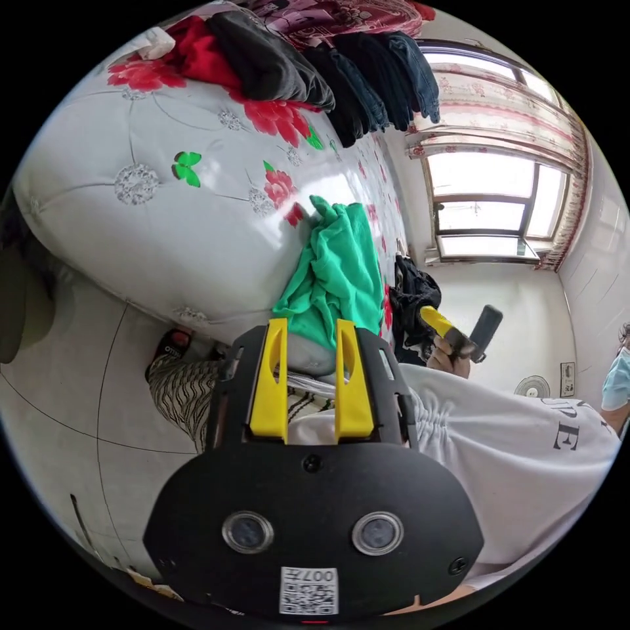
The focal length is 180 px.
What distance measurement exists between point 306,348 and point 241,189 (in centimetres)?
20.3

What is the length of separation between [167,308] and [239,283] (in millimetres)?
65

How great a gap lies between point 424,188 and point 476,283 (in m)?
1.393

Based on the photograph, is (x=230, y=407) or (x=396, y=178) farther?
(x=396, y=178)

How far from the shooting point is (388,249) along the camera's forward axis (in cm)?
79.0

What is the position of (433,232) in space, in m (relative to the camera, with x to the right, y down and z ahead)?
(1.417, -1.065, 1.829)

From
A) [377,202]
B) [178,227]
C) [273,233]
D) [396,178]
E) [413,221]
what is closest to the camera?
[178,227]

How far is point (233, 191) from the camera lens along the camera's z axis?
0.130m

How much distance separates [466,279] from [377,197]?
2128mm

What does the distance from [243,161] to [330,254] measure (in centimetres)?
14.6

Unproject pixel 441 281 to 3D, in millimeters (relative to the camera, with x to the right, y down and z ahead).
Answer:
(1690, -523, 2126)

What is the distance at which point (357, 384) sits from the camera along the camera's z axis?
7.8 centimetres

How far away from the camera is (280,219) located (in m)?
0.185

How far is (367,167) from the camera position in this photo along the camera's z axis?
59.8 centimetres

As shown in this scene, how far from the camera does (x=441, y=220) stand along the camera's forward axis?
6.114ft

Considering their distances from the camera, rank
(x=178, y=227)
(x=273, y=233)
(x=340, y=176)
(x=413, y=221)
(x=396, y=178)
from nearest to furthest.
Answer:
(x=178, y=227) < (x=273, y=233) < (x=340, y=176) < (x=396, y=178) < (x=413, y=221)

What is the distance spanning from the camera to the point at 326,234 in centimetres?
21.5

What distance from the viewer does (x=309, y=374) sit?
29.6 centimetres

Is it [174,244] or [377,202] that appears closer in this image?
[174,244]

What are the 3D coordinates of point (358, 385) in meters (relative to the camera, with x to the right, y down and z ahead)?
(0.019, 0.028, 0.077)

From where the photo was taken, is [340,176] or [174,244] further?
[340,176]

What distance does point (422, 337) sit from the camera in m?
0.821
